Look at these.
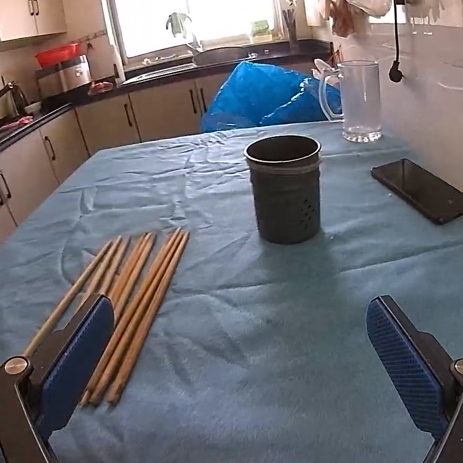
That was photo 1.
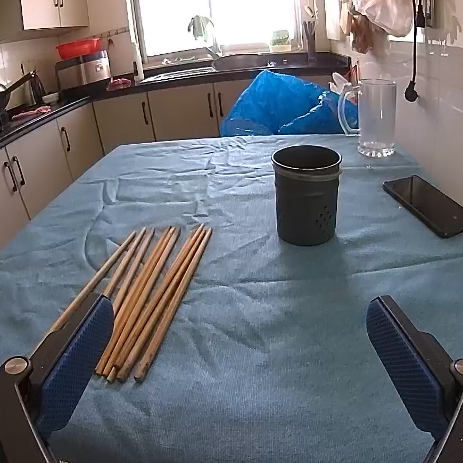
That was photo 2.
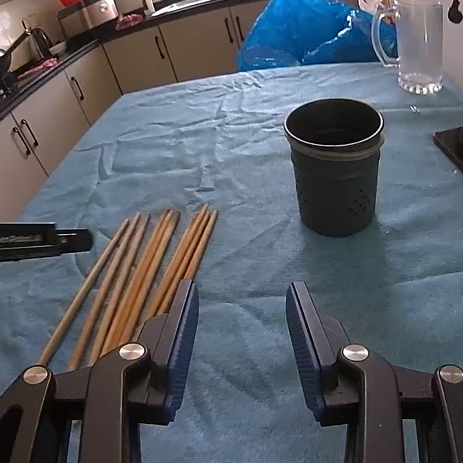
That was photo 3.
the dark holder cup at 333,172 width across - 0.07 m.
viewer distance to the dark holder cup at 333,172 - 0.24 m.
